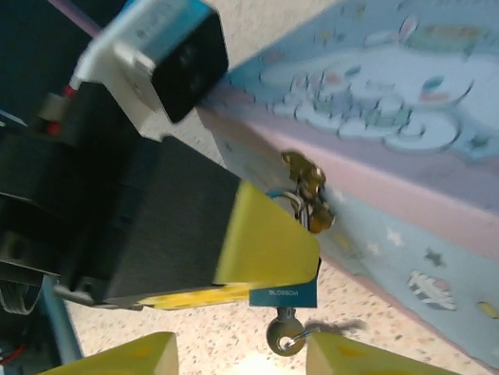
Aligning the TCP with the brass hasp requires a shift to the right.
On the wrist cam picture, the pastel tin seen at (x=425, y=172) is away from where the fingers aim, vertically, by 3.9 cm up.
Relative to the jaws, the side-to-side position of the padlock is 1.5 cm to the right.
